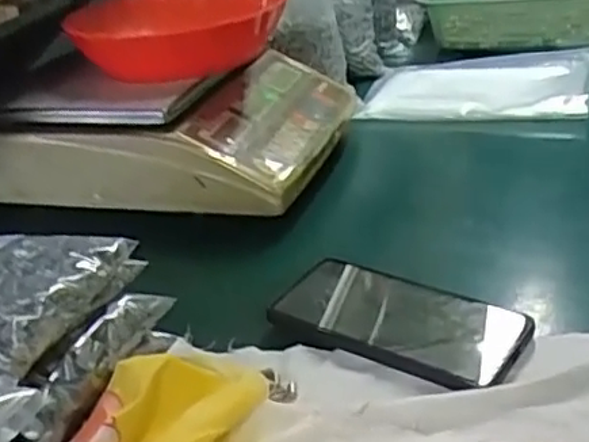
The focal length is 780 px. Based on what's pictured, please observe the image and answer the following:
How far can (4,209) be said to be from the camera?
0.741 metres

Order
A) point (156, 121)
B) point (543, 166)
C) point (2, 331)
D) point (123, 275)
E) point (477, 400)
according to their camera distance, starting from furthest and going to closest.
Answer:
1. point (543, 166)
2. point (156, 121)
3. point (123, 275)
4. point (477, 400)
5. point (2, 331)

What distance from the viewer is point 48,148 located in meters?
0.682

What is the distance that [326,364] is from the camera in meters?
0.489

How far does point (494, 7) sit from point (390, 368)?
68.0 cm

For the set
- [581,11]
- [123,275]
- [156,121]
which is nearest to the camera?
[123,275]

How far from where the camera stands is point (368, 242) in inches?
26.41

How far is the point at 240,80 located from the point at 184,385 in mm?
406

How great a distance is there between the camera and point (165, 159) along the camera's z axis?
65.1 cm

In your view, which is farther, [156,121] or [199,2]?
[199,2]

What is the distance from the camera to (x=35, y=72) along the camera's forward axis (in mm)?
769

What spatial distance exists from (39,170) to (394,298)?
35.8 centimetres

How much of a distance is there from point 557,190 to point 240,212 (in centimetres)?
27.2

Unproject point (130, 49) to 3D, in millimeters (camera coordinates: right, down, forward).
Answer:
(-145, -151, 694)

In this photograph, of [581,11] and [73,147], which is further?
[581,11]

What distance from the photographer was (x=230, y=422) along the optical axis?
0.421m

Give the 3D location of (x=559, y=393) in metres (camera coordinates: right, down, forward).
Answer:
(0.149, 0.097, 0.433)

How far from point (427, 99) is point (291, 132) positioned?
225 mm

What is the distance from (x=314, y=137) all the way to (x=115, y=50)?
19.6 cm

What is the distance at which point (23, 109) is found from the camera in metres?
0.679

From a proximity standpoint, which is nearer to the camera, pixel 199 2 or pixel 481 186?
pixel 481 186

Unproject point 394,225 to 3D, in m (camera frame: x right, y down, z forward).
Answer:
(0.088, 0.004, 0.682)

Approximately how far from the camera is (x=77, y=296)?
43.2 cm
